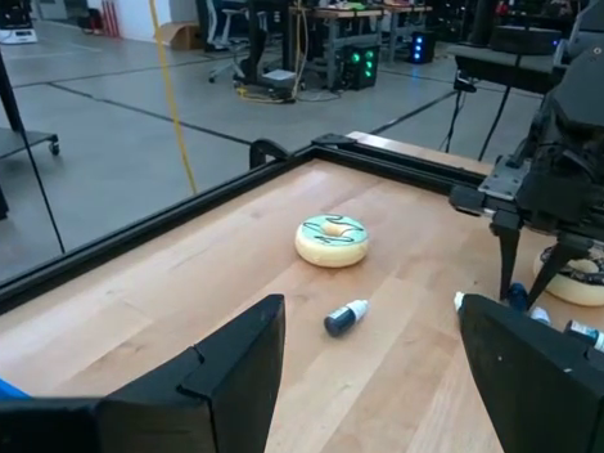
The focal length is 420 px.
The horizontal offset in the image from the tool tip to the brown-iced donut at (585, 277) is 9.4 inches right.
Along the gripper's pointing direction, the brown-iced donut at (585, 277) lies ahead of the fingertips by 10.9 inches.
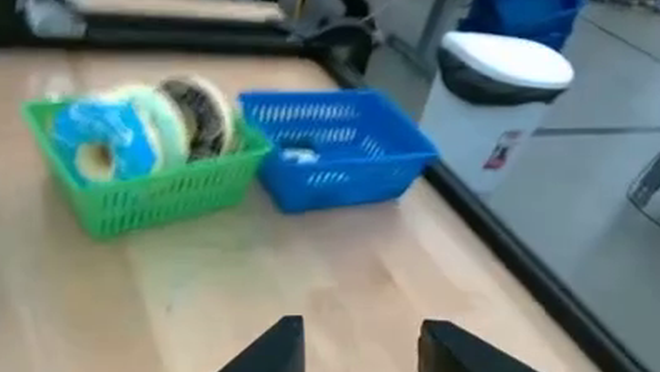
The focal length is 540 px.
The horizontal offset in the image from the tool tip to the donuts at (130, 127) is 5.0 inches left.
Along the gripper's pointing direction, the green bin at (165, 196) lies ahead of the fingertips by 10.7 inches.
